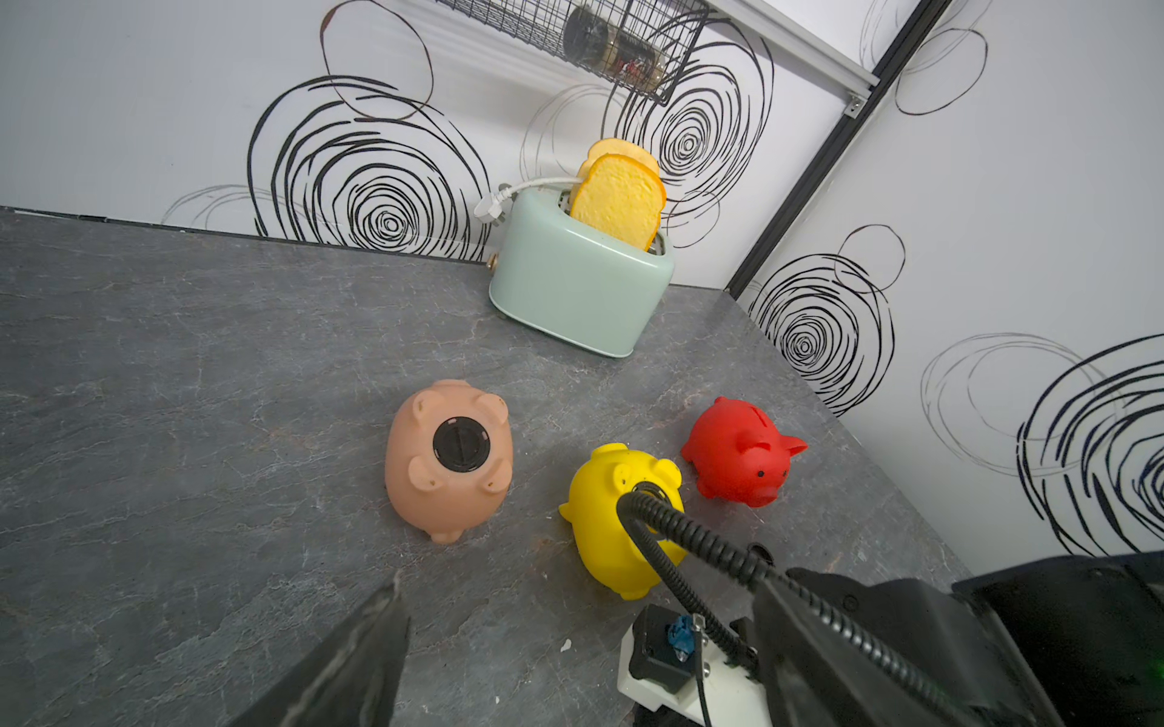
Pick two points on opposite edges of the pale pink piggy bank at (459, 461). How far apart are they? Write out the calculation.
True size ≈ 9.5 cm
Opposite edges: (386, 459), (512, 464)
Size in pixels = √((512 - 386)² + (464 - 459)²) = 126 px
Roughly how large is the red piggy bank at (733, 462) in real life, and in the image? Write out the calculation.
True size ≈ 11.0 cm
Opposite edges: (712, 497), (764, 414)
Size in pixels = √((764 - 712)² + (497 - 414)²) = 98 px
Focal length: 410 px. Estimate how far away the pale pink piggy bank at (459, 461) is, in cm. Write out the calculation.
Distance = focal length · true size / size in pixels = 410 · 9.5 / 126 = 30.9 cm
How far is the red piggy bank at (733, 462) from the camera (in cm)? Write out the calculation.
Distance = focal length · true size / size in pixels = 410 · 11.0 / 98 = 46.0 cm
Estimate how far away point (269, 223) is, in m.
0.551
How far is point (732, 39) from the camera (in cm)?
61.0
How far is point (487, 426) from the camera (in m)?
0.334
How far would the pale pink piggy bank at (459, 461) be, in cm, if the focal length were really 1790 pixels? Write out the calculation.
Distance = focal length · true size / size in pixels = 1790 · 9.5 / 126 = 135.0 cm
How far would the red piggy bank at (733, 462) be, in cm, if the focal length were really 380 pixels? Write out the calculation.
Distance = focal length · true size / size in pixels = 380 · 11.0 / 98 = 42.7 cm
